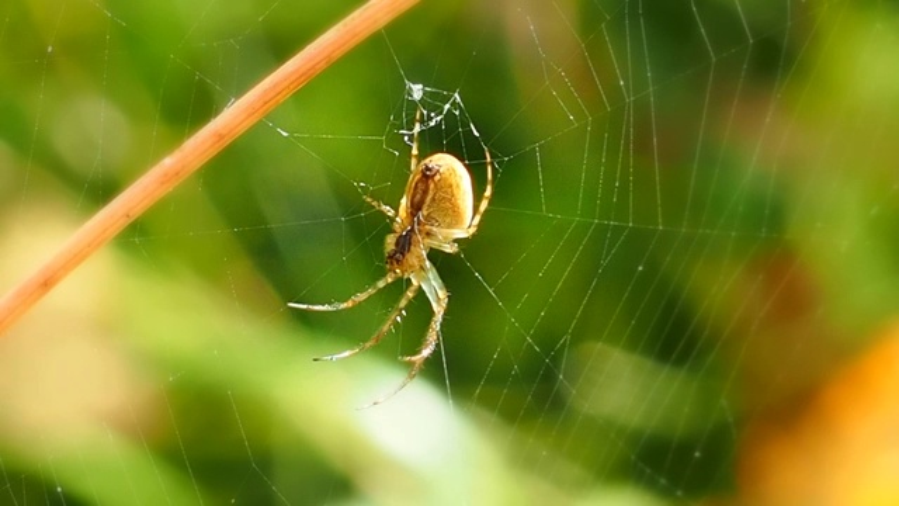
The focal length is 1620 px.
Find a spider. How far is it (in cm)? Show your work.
Location: (412, 243)
Endpoints: (367, 406), (454, 156)
Span in pixels = √((454 − 367)² + (406 − 156)²) = 265 px
Real span ≈ 1.5 cm
Depth = focal length × real span ÷ span in pixels = 1620 × 1.5 ÷ 265 = 9.2 cm
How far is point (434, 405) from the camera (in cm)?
9.6
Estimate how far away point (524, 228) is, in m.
0.099
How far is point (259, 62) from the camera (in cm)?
8.7
